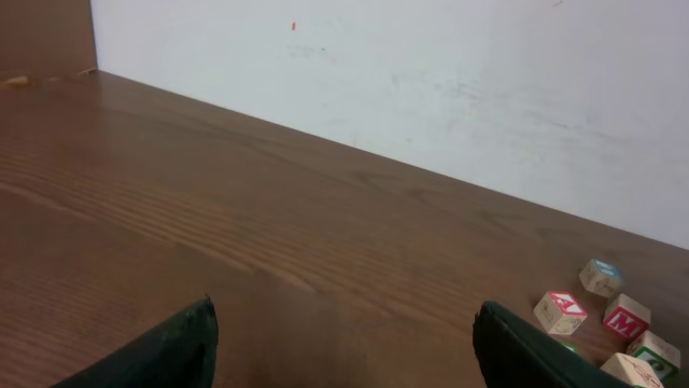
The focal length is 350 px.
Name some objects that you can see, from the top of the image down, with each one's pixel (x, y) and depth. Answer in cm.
wooden letter block: [600, 278], 40.9 cm
wooden letter block: [558, 313], 33.6 cm
wooden letter block: [628, 318], 35.8 cm
wooden letter block: [664, 359], 31.1 cm

